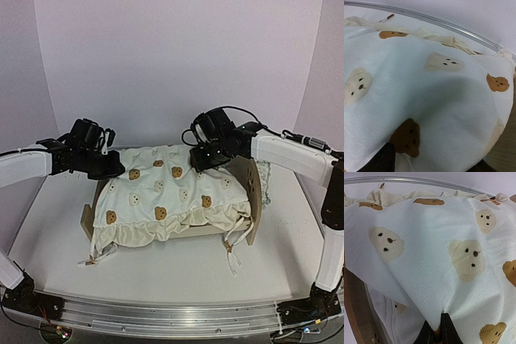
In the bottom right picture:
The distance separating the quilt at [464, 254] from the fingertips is 67mm.
